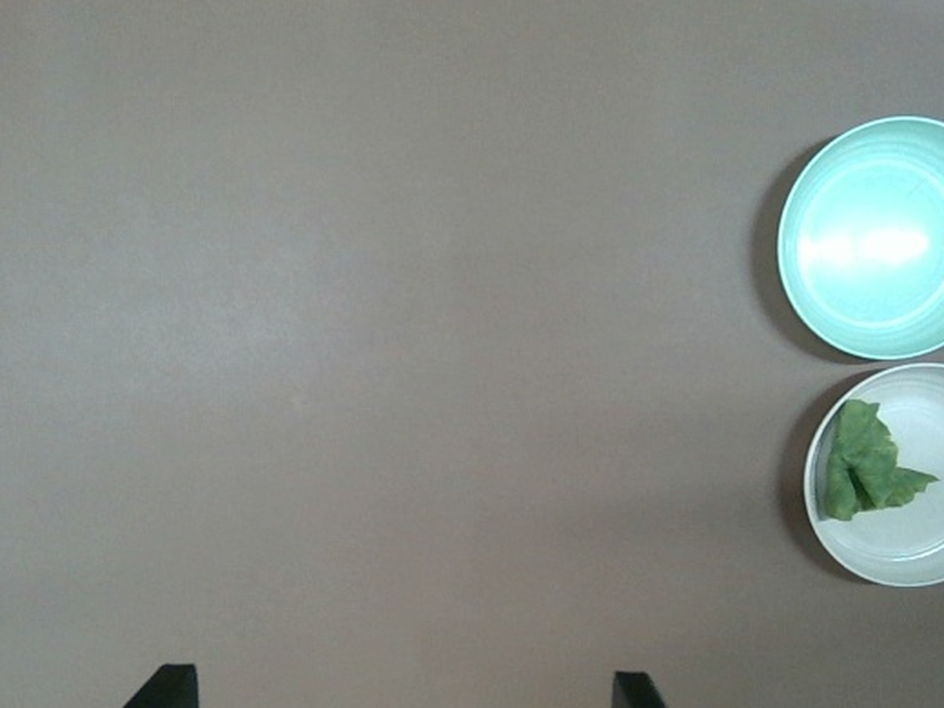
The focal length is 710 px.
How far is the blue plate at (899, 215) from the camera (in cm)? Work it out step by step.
True span ≈ 19.7 cm
Opposite edges: (896, 118), (896, 358)
Span in pixels = 358 - 118 = 240 px
Depth = focal length · true span / span in pixels = 710 · 19.7 / 240 = 58.3 cm
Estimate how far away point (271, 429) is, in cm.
62.8
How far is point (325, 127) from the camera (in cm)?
59.6
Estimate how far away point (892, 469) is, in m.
0.613
